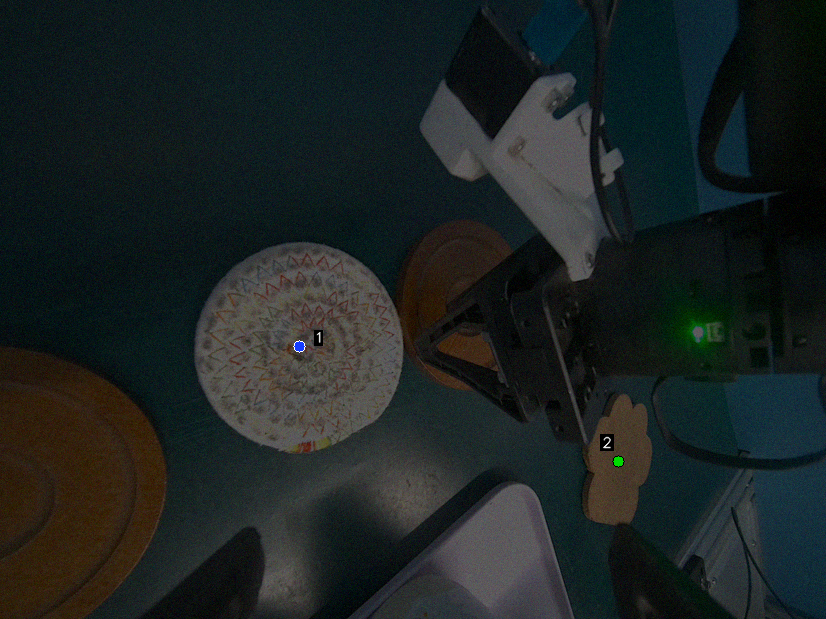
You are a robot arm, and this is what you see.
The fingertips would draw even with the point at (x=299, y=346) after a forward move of 10.0 centimetres.
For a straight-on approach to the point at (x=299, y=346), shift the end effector 6.8 centimetres left and 0.4 centimetres up.
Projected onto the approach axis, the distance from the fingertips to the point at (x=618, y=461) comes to 19.8 centimetres.
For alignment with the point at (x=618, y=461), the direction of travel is right.
